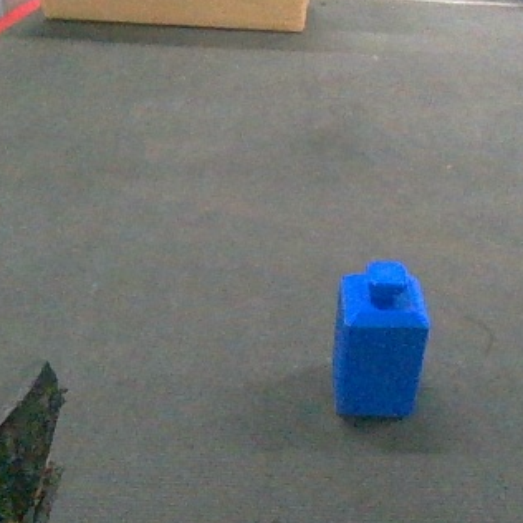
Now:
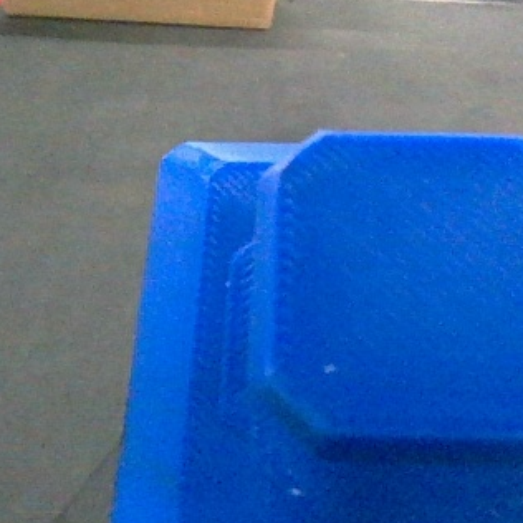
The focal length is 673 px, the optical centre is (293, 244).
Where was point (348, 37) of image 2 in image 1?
[380, 39]
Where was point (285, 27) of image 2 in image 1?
[317, 30]
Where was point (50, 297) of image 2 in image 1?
[98, 289]
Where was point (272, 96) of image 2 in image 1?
[306, 98]
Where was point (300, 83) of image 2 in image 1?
[334, 85]
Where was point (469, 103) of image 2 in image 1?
[502, 105]
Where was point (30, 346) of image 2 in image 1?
[80, 336]
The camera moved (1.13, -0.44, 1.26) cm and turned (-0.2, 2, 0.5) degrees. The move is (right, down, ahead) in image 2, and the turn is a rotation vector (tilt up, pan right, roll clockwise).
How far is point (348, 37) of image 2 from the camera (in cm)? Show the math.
Match in image 1: (380, 39)
Lens distortion: small
With the camera's turn undone = (380, 39) rotated by (0.2, -2, -0.5) degrees = (354, 37)
Parallax in x = 354 - 348 = 6 px, too small to triangulate
Depth by eye: about 115.1 cm
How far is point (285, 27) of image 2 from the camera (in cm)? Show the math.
Match in image 1: (317, 30)
Lens distortion: small
With the camera's turn undone = (317, 30) rotated by (0.2, -2, -0.5) degrees = (292, 27)
Parallax in x = 292 - 285 = 7 px, too small to triangulate
Depth by eye: about 118.6 cm
